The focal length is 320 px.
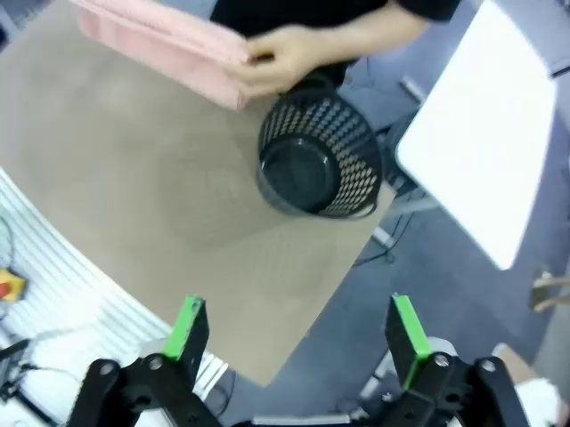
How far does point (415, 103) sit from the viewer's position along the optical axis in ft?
6.511

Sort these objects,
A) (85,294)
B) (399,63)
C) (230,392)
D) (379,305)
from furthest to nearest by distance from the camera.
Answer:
(399,63)
(379,305)
(230,392)
(85,294)

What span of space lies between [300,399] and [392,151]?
140.6 centimetres

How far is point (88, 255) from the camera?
63.3 centimetres

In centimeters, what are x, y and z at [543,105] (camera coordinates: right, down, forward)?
(121.4, -53.9, 110.2)

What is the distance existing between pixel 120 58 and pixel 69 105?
0.590 ft

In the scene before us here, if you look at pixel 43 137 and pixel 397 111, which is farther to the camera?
pixel 397 111

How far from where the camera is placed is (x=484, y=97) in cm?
97.7

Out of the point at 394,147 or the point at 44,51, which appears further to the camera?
the point at 394,147

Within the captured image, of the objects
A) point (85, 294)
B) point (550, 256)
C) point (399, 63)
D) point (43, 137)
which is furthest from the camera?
point (550, 256)

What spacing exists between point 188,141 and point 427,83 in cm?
199.5

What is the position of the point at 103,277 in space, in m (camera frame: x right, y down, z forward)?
(-0.492, 0.158, 0.767)

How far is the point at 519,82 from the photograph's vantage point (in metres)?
1.063

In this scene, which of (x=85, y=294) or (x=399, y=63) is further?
(x=399, y=63)

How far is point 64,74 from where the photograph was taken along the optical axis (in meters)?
0.642

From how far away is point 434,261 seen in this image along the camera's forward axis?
1.879 meters

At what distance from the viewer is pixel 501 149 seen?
971 millimetres

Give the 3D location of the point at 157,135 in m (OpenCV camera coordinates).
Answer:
(-0.301, -0.196, 0.695)

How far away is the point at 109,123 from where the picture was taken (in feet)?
2.191

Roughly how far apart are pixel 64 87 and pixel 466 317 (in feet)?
7.963

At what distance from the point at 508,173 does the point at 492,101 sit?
0.278 meters

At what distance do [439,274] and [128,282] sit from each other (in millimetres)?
1820

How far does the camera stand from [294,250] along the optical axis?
74.9 centimetres
